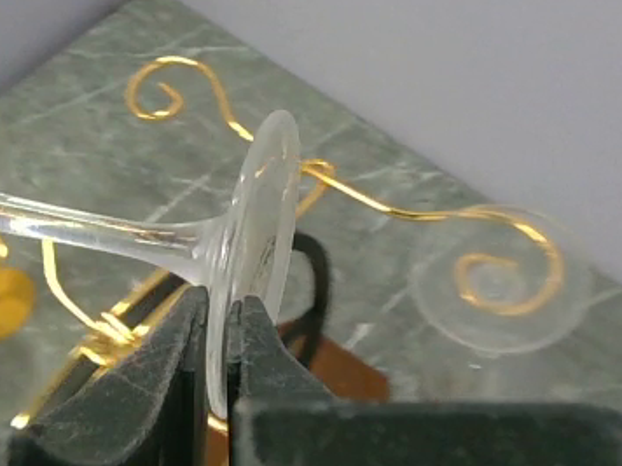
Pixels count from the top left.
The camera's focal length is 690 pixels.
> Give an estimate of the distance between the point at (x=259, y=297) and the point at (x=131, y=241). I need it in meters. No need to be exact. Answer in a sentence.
The segment joining the point at (x=259, y=297) and the point at (x=131, y=241) has a length of 0.03 m.
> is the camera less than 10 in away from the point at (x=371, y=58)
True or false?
False
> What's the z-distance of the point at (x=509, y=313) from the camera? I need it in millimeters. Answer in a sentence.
In this image, the depth of the point at (x=509, y=313) is roughly 287 mm.
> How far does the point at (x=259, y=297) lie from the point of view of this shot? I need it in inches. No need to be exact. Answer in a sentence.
The camera is separated from the point at (x=259, y=297) by 6 in.
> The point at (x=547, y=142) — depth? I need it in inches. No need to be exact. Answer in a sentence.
The range from the camera to the point at (x=547, y=142) is 20 in.
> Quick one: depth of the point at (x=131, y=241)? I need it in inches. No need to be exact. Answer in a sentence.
The range from the camera to the point at (x=131, y=241) is 6 in.
